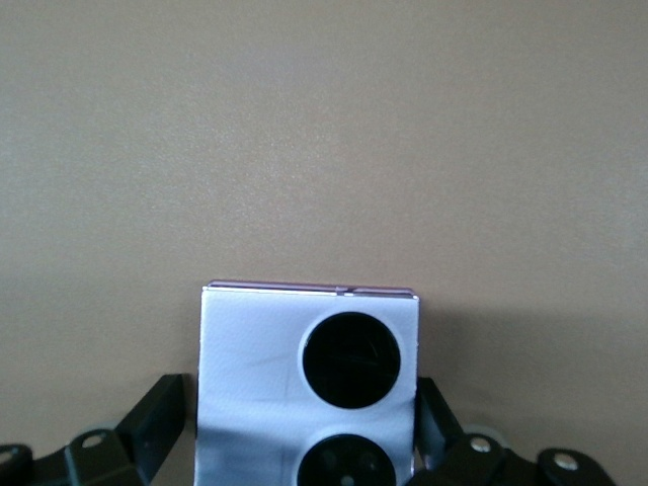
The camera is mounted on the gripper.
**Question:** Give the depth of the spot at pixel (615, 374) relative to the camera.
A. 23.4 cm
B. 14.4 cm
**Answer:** B

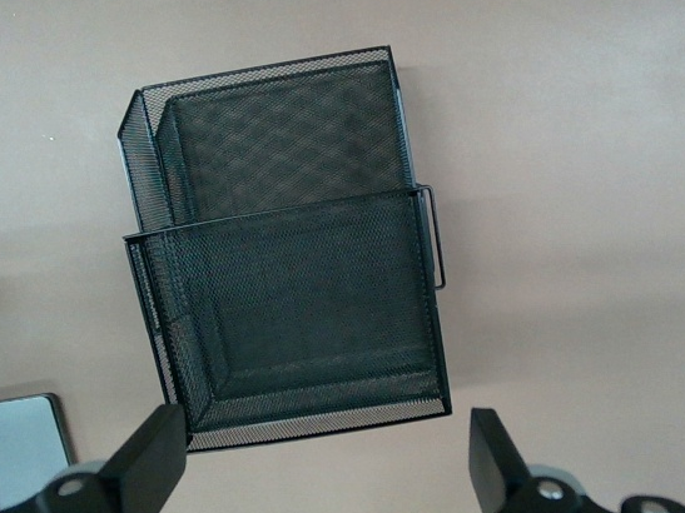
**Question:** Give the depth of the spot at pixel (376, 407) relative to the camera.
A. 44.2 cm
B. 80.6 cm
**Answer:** A

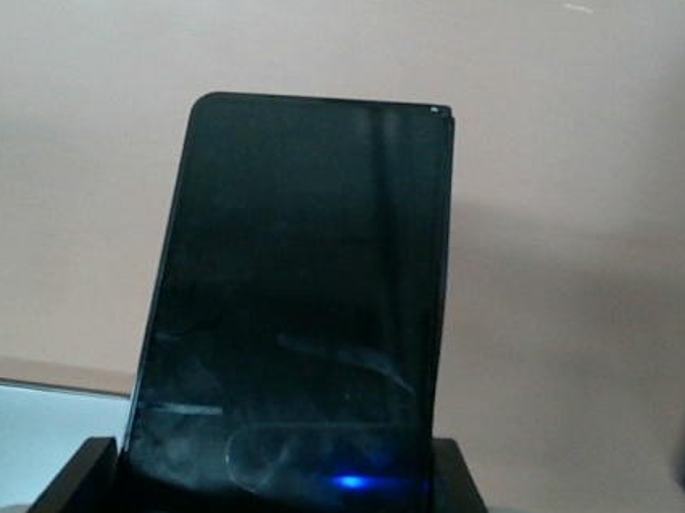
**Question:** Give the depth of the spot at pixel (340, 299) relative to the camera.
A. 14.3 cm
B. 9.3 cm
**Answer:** A

